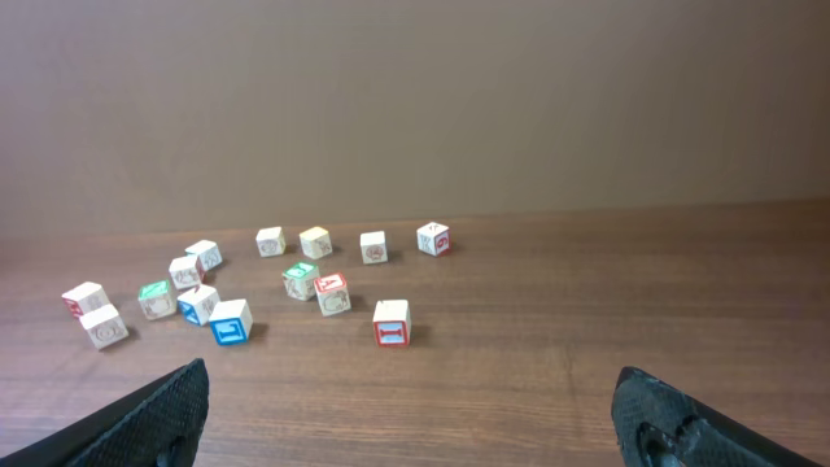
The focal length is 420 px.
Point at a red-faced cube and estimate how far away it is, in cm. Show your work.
Pixel: (330, 286)
Endpoints: (328, 276), (337, 313)
Span in the image = sqrt((337 - 328)**2 + (313 - 276)**2) = 38 px
Physical span ~ 3.9 cm
Depth = focal length * physical span / span in the image = 420 * 3.9 / 38 = 43.1 cm
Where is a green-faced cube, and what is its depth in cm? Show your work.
Pixel: (157, 299)
Endpoints: (152, 284), (162, 316)
Span in the image = sqrt((162 - 152)**2 + (316 - 284)**2) = 34 px
Physical span ~ 3.7 cm
Depth = focal length * physical span / span in the image = 420 * 3.7 / 34 = 45.7 cm
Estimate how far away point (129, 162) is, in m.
0.651
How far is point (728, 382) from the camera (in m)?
0.309
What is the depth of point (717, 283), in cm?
41.7
